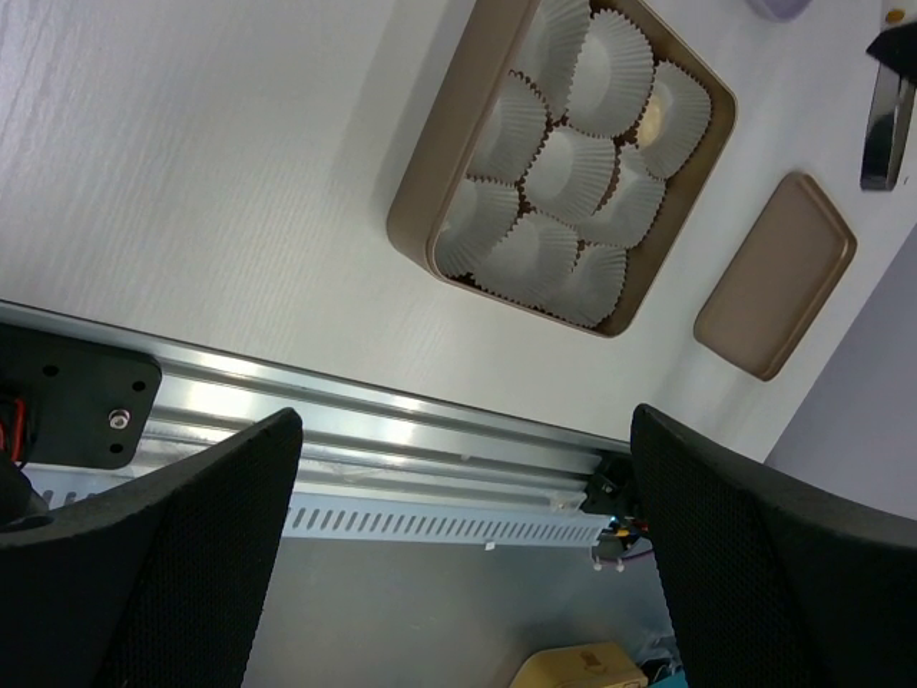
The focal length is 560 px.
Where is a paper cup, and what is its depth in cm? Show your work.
Pixel: (565, 185)
Opposite edges: (550, 214), (589, 137)
Size in the image = √((589 - 550)² + (214 - 137)²) = 86 px
True size ≈ 5.5 cm
Depth = focal length · true size / size in the image = 560 · 5.5 / 86 = 35.8 cm
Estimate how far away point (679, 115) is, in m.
0.393
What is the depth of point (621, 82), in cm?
36.2
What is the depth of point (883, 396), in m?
0.726
